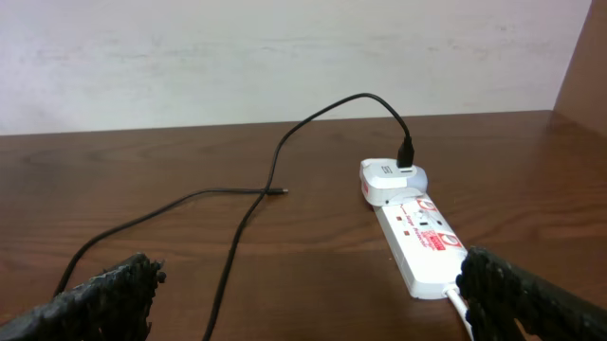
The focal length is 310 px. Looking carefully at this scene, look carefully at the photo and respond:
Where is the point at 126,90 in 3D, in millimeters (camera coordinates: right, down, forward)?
(-319, -144, 561)

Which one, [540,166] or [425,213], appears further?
[540,166]

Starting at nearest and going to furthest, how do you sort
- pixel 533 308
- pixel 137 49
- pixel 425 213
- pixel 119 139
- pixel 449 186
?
pixel 533 308
pixel 425 213
pixel 449 186
pixel 137 49
pixel 119 139

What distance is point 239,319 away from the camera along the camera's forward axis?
0.260 meters

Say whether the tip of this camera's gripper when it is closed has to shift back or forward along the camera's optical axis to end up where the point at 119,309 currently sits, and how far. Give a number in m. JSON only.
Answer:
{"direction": "back", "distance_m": 0.018}

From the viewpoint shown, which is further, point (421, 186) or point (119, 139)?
point (119, 139)

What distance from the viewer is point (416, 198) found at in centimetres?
34.7

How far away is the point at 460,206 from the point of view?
0.379 m

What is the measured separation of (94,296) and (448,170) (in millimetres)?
459

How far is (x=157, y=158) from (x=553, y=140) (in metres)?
0.666

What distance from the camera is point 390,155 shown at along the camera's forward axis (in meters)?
0.484

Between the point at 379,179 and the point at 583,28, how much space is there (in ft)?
1.774

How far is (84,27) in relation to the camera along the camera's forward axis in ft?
1.655

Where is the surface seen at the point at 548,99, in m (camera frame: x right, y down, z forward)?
(0.506, -0.141, 0.622)

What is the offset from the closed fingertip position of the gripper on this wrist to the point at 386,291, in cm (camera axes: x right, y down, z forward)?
(7.8, 7.6, 18.2)

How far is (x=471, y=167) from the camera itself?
1.478 ft

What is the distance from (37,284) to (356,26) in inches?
21.90

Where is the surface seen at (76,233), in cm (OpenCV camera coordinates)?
(-26.4, 7.6, 35.9)

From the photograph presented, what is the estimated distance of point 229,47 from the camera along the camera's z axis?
1.755 ft

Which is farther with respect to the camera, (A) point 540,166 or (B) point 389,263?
(A) point 540,166

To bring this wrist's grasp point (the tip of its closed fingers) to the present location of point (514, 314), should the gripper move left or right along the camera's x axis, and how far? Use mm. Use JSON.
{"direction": "right", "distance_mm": 52}

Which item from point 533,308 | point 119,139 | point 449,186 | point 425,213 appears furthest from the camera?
point 119,139

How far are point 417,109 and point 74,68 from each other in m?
0.641

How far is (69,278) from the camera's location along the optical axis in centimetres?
30.3

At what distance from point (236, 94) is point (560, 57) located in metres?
0.617

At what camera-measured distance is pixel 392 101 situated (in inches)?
23.82

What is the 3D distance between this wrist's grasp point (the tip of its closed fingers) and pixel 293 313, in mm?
190
